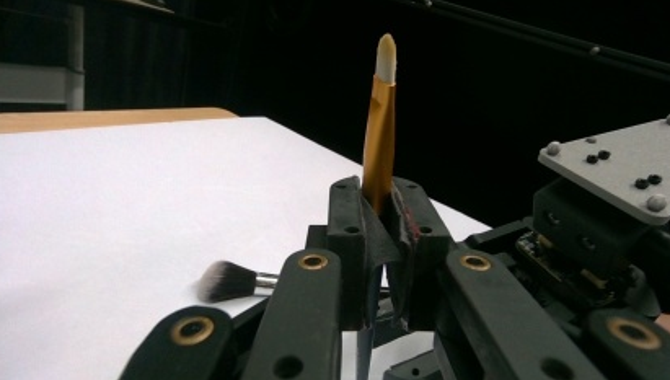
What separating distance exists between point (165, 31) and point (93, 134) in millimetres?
1942

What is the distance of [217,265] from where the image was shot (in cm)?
23.3

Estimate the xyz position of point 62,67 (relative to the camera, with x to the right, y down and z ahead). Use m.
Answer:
(-1.111, -0.499, 1.442)

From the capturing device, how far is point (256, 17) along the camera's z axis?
141.4cm

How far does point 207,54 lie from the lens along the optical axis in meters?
1.37

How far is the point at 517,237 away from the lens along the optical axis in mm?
191

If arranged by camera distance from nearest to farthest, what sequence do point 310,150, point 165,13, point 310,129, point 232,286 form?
point 232,286
point 310,150
point 165,13
point 310,129

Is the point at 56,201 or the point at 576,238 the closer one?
the point at 576,238

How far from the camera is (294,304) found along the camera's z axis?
0.06 meters

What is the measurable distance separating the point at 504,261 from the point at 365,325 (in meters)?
0.13

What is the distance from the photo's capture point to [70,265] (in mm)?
220

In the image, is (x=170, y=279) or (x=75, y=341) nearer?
(x=75, y=341)

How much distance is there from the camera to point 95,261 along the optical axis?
0.748ft

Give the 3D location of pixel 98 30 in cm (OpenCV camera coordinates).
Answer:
(-109.5, -74.0, 163.6)

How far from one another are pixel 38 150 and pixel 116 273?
18.1 cm

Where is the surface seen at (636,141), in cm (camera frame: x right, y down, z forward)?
(14.4, -2.3, 16.7)

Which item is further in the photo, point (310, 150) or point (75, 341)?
point (310, 150)

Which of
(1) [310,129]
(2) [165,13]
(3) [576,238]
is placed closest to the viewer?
(3) [576,238]

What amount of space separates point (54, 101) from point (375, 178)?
1.84 metres

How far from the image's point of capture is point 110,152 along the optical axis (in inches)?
14.02

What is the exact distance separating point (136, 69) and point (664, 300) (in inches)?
90.75

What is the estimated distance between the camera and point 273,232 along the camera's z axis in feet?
1.05

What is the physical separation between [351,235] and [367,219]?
21mm
